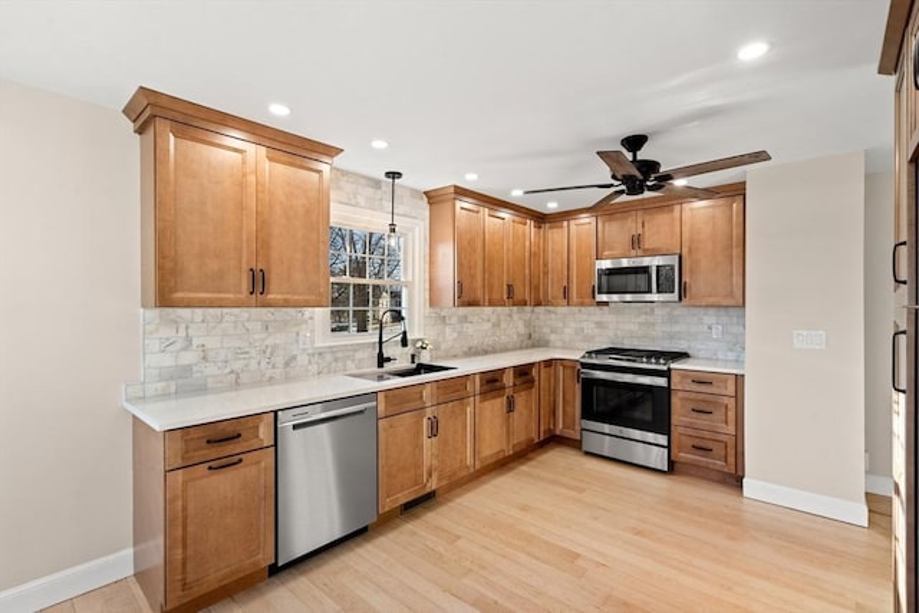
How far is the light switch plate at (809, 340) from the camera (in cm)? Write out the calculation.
Edge pixels: (792, 339), (826, 340)
Actual size ≈ 24.2 cm
Apparent size = √((826 − 792)² + (340 − 339)²) = 34 px
Focal length ≈ 460 px
Depth = focal length × actual size / apparent size = 460 × 24.2 / 34 = 327.4 cm
